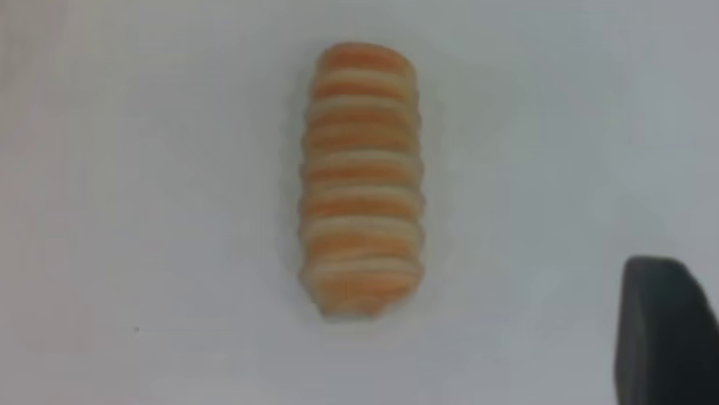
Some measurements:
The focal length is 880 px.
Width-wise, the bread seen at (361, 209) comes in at 6 cm.
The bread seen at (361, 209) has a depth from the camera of 42 cm.
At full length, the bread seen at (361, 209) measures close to 14 cm.
